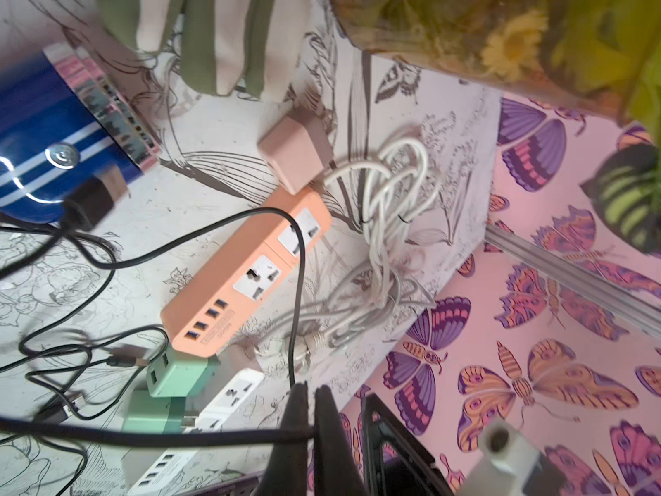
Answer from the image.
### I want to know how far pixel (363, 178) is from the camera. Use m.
0.295 meters, roughly.

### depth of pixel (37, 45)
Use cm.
It's roughly 10.8 centimeters from the lens.

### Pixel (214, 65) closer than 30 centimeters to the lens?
yes

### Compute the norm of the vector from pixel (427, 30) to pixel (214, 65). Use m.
Around 0.115 meters, point to point.

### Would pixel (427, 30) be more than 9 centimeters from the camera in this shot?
yes

